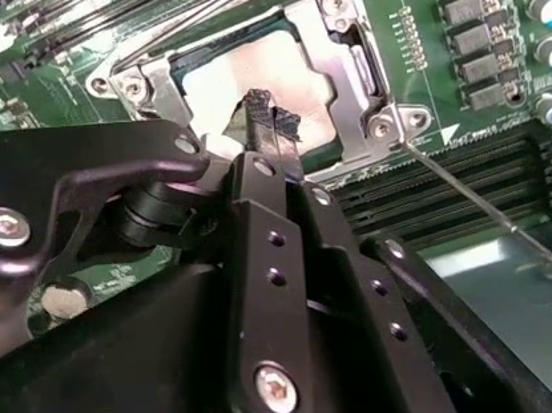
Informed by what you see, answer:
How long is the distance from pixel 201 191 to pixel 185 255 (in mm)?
14

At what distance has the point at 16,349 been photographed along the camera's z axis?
0.200ft

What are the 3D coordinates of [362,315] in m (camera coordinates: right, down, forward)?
(0.014, 0.017, 0.088)

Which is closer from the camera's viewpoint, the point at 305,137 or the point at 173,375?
the point at 173,375

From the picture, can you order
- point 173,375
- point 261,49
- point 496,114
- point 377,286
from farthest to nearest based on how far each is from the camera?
point 496,114, point 261,49, point 377,286, point 173,375

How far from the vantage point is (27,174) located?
0.257 ft

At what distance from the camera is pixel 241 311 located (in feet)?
0.239

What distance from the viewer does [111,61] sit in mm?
168

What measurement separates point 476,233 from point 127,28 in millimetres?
151

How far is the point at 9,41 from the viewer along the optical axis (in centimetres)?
14.7

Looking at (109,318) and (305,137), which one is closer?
(109,318)

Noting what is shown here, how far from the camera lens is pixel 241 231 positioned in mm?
91

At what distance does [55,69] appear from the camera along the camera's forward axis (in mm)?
169

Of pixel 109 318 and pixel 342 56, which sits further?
pixel 342 56

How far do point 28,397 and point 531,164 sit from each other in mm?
183

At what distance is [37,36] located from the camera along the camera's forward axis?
15.6 cm

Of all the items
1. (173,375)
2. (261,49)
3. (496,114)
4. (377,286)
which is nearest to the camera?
(173,375)

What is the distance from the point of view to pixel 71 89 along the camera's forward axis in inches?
6.84

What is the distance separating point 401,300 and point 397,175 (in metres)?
0.107

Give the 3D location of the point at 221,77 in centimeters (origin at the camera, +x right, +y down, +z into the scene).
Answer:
(-1.7, -4.1, 16.6)

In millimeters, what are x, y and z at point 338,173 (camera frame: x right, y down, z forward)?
(22, -12, 196)

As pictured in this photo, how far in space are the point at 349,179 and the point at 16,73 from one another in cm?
12.0
